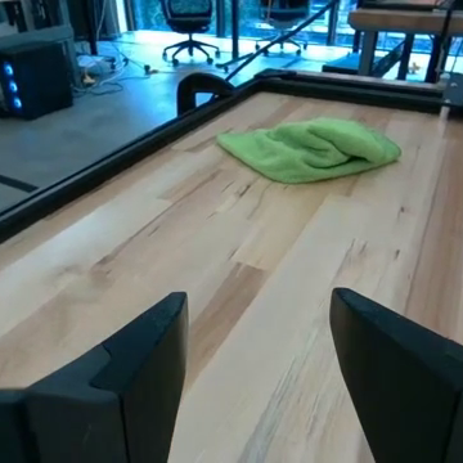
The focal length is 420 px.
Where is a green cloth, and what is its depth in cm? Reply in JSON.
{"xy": [322, 148], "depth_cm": 44.3}
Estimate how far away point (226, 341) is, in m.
0.271
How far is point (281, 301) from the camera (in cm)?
30.0
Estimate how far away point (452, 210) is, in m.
0.403
